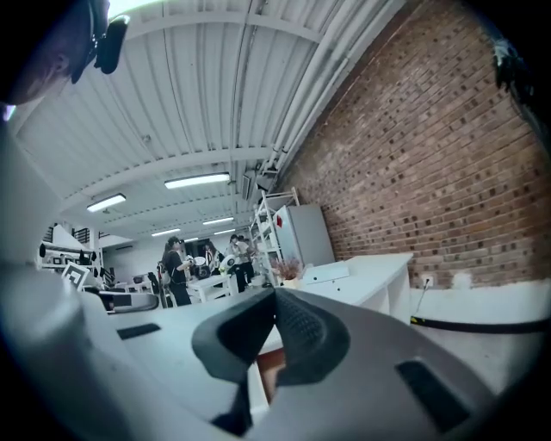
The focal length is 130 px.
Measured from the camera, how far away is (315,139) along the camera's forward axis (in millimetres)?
1660

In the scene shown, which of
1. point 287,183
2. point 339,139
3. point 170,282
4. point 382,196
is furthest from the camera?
point 287,183

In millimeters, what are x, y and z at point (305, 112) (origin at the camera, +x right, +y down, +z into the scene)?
(358, -1388, 1337)

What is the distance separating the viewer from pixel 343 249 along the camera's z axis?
5.226ft

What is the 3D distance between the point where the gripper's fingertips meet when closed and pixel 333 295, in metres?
0.706

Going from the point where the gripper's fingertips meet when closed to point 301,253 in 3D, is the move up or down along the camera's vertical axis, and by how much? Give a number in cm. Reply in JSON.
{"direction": "down", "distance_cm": 32.4}

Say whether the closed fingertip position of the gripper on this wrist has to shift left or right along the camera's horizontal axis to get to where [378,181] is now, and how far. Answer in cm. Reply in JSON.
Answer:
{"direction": "right", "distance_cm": 96.3}

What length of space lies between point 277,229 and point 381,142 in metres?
1.672

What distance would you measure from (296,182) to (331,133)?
1122 millimetres

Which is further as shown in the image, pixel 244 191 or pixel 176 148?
pixel 244 191

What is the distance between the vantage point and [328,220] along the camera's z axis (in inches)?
70.62

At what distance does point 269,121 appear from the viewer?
1.787 metres

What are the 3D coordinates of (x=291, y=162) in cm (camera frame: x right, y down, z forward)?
(28.6, -117.5, 240.0)

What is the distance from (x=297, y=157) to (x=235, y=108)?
4.168 ft

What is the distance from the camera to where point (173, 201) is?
3.171m

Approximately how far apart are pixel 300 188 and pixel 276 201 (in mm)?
499

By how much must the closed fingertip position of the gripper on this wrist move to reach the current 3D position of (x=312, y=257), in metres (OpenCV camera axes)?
(0.450, 0.379, 1.472)

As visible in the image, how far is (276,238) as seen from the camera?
2.061m

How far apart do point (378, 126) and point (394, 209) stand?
77.4 centimetres

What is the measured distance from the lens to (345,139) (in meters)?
1.221

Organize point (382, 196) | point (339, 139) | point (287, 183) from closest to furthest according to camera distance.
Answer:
point (382, 196) → point (339, 139) → point (287, 183)

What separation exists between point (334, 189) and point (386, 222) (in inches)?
29.93

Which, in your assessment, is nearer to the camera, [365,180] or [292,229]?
[365,180]

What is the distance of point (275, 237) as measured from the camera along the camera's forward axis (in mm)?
2064

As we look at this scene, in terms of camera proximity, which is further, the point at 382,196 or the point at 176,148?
the point at 176,148

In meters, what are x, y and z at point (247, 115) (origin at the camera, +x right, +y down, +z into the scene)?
(-0.434, -1.591, 1.603)

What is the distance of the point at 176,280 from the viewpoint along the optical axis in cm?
155.1
